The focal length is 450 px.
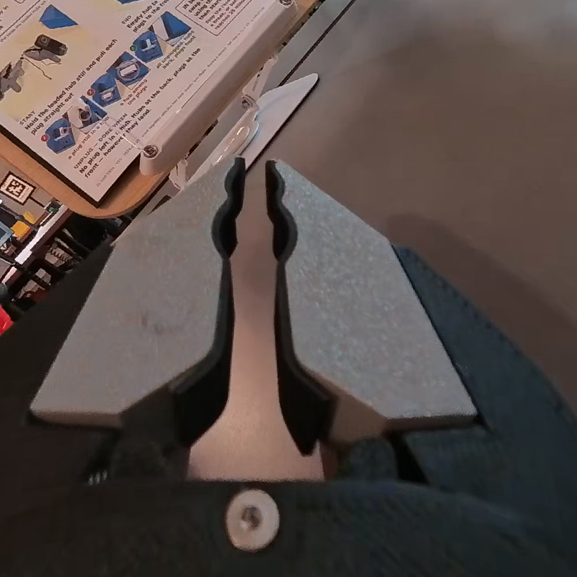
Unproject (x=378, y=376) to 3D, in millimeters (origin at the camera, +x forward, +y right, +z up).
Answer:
(74, 13, -12)

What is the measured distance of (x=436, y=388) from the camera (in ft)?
0.241

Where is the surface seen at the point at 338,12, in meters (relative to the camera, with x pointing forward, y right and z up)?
(0.598, 0.073, 0.400)

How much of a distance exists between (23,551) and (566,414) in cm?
7.0

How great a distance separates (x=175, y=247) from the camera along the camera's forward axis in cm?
9.3

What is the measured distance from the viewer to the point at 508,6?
0.282 meters

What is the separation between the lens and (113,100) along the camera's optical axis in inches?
14.60

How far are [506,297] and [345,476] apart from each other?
0.128 m

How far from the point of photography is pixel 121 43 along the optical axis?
37.7 centimetres

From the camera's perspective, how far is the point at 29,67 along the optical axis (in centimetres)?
36.9

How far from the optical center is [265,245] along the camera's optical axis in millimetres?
322

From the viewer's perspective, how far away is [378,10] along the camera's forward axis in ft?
1.560

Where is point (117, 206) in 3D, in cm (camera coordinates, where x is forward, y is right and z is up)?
(36.5, -14.4, 7.1)

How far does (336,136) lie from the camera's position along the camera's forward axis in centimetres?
35.2
